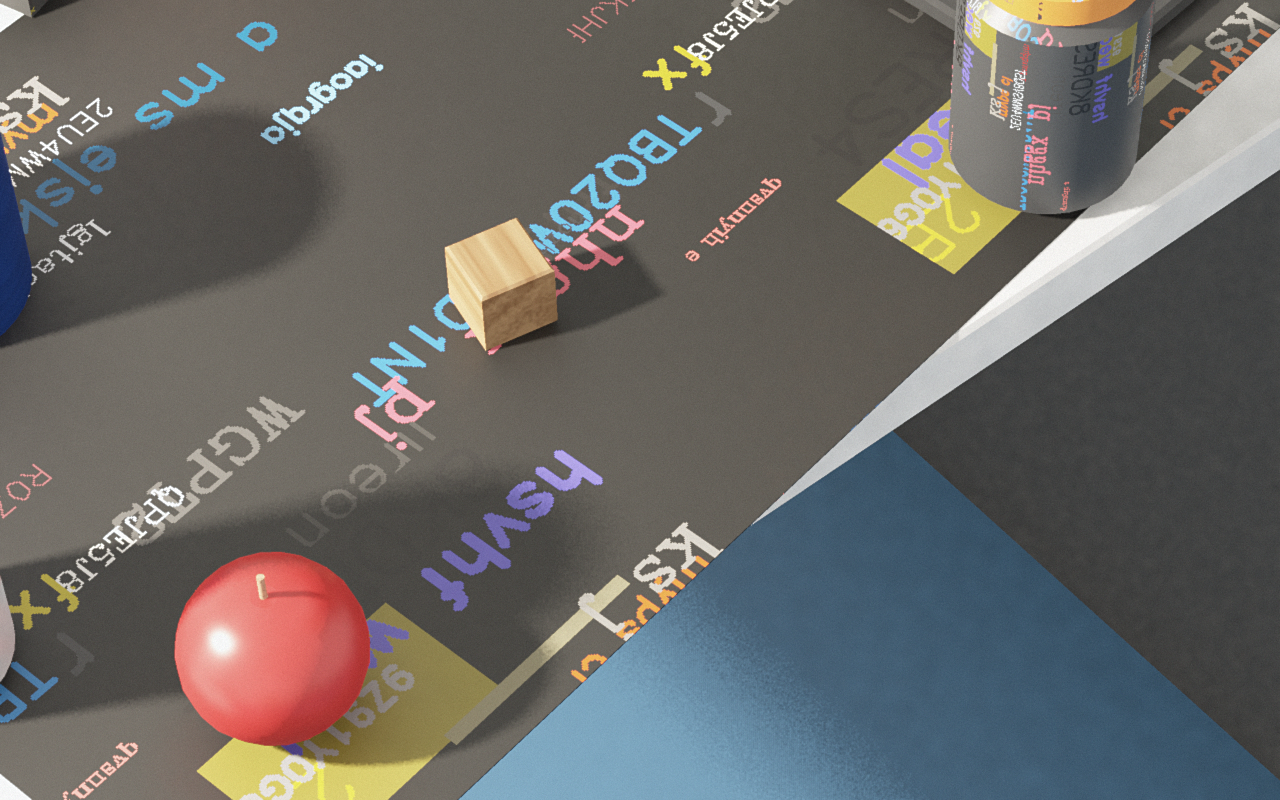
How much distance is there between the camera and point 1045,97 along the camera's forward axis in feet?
4.064

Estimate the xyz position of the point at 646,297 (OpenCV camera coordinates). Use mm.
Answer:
(2, -36, 1273)

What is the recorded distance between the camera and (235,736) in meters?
1.138

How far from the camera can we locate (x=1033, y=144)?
1258 mm

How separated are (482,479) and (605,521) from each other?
4.5cm

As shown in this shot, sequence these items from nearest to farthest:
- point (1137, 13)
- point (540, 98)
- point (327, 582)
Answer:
point (327, 582)
point (1137, 13)
point (540, 98)

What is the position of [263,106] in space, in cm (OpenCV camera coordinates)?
(-13.7, -10.7, 133.4)

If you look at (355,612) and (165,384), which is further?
(165,384)

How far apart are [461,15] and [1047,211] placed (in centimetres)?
23.6

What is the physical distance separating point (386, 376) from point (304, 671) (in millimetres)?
161

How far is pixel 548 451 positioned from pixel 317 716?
145 mm

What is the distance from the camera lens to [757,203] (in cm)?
129.9

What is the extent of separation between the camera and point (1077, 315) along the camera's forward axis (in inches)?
79.70

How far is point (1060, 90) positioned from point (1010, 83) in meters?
0.017

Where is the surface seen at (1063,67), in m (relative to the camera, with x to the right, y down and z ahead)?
(0.142, -0.111, 1.227)

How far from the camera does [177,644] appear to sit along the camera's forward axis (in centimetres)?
113.8

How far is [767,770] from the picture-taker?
212.8 centimetres

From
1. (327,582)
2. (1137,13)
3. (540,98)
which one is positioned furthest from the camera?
(540,98)

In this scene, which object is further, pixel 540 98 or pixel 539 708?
pixel 540 98

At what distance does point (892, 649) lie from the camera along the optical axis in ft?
7.150

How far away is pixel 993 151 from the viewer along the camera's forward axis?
1.269 m

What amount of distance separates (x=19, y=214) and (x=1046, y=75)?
356 mm

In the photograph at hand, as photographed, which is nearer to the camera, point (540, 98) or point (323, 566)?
point (323, 566)
